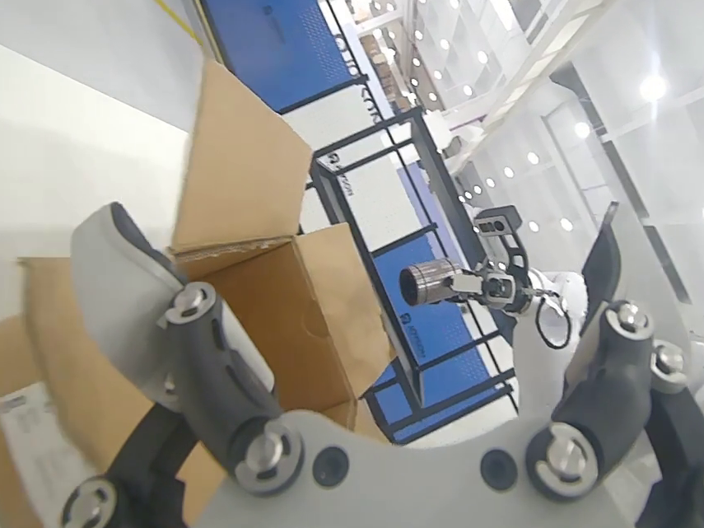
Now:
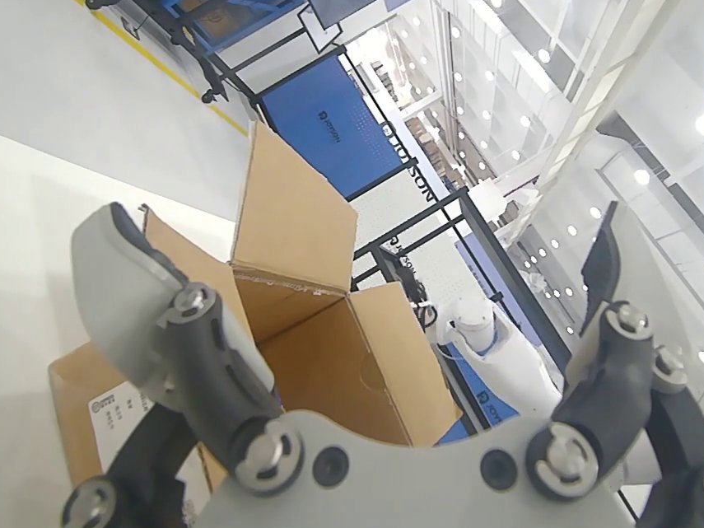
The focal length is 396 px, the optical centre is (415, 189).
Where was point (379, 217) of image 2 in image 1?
[321, 131]
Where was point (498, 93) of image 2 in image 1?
[460, 23]
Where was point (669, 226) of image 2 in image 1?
[596, 179]
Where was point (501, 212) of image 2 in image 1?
[445, 146]
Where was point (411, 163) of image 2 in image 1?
[361, 80]
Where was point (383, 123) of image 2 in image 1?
[337, 35]
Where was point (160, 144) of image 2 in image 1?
[61, 11]
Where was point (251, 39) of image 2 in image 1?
out of view
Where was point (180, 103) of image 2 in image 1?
out of view
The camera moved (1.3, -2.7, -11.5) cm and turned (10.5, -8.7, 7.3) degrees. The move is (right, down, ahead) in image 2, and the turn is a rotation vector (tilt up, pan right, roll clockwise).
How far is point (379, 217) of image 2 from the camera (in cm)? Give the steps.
In image 1: (321, 131)
Lens distortion: small
Without the rotation = (321, 131) rotated by (-10.5, 8.7, -7.3) degrees = (381, 213)
Shift in y = 213 - 217 = -4 px, too small to triangulate
Depth by eye: about 347.1 cm
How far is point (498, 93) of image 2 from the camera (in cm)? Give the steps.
In image 1: (460, 23)
Lens distortion: small
Without the rotation = (460, 23) rotated by (-10.5, 8.7, -7.3) degrees = (501, 92)
Shift in x = 501 - 498 = 3 px, too small to triangulate
Depth by eye: about 661.1 cm
